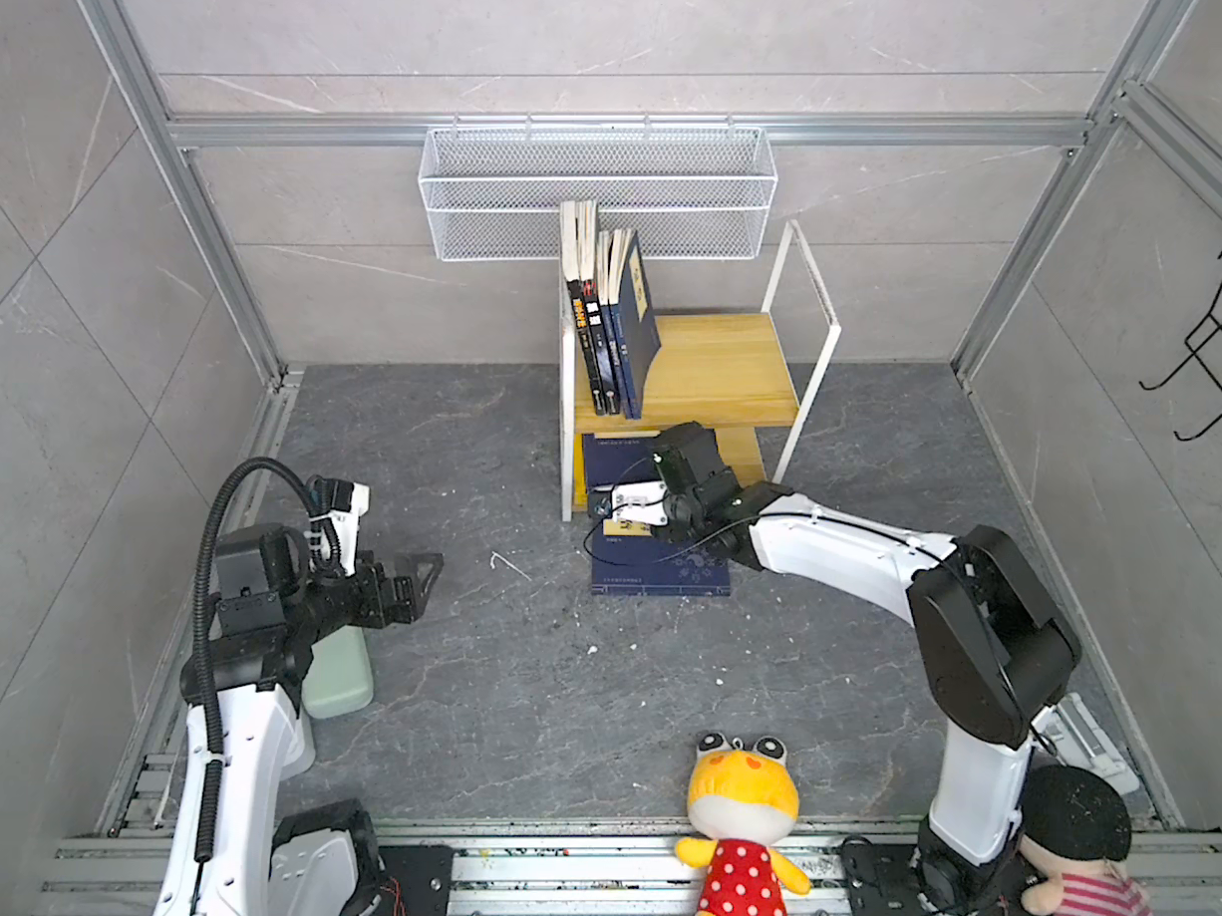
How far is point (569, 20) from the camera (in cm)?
85.1
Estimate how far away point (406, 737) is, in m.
0.848
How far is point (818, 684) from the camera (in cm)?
89.1
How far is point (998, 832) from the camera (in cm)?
61.5
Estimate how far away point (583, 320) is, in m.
0.773
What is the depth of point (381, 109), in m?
0.927
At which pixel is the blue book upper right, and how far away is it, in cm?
(612, 244), 81.6 cm
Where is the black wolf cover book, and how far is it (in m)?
(597, 323), 0.777 m
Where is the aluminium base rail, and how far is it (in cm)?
(540, 908), 74.1 cm
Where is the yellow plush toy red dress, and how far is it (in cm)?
(742, 796), 73.6 cm
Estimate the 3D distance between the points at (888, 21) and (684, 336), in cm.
43.9
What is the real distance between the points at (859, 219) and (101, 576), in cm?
107.7
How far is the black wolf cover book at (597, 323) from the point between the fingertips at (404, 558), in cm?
33.4
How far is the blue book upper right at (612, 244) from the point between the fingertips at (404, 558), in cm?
42.0
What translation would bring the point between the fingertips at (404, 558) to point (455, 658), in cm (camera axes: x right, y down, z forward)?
3.7, 14.3, 10.4
